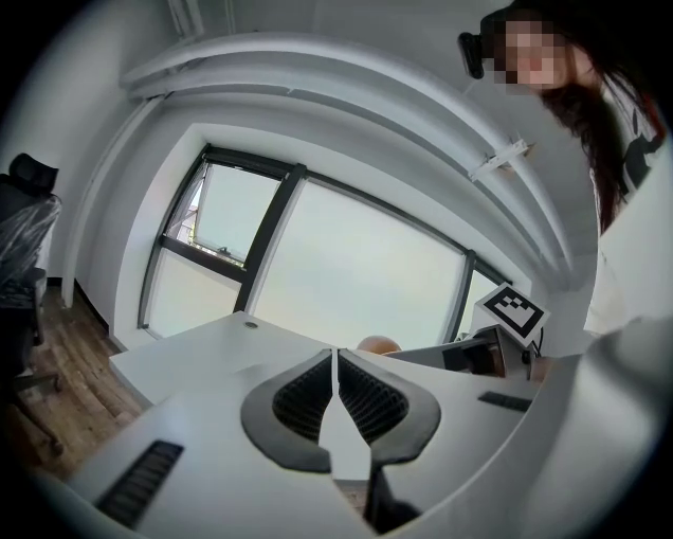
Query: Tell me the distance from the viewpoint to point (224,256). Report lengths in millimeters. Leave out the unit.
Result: 1229
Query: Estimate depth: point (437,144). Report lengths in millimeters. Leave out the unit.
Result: 707
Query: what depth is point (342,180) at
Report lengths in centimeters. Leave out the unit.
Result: 111.3
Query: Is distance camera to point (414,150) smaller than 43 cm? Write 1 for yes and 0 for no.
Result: 0
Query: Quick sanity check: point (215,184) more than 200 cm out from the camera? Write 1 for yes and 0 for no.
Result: 0
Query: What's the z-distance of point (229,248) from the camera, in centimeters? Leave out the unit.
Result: 121.9
